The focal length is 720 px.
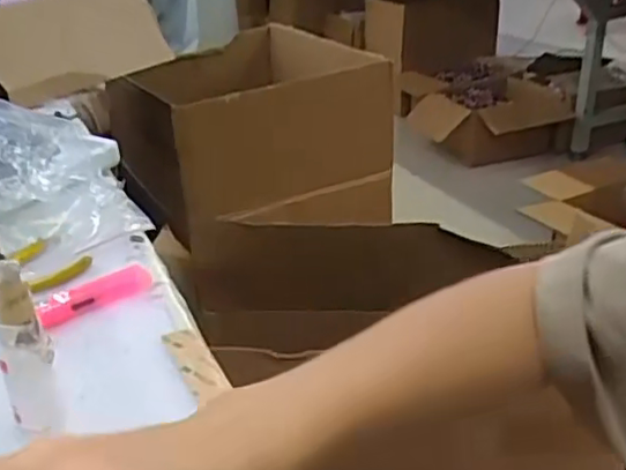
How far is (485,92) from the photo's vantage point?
99.29 inches

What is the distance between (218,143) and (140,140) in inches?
10.91

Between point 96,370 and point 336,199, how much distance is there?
3.041ft

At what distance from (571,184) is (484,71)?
0.843 m

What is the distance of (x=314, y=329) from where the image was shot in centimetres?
120.1

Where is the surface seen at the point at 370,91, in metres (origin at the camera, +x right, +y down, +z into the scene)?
(0.090, -0.239, 1.295)

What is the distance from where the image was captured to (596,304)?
1.061 feet

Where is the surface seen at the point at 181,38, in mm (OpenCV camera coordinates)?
(-344, -493, 1881)

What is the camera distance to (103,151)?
65.5cm

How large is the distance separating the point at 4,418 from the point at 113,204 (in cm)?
22.6

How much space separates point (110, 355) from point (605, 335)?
25.3 cm

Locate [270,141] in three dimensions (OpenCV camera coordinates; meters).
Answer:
(-0.084, -0.167, 1.355)

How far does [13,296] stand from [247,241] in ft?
2.491

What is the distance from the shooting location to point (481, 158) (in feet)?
7.734

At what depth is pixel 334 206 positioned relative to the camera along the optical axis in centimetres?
129.0

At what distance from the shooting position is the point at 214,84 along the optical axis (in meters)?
1.177

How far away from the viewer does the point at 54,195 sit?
542 millimetres

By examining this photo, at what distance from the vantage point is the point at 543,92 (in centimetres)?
242.2
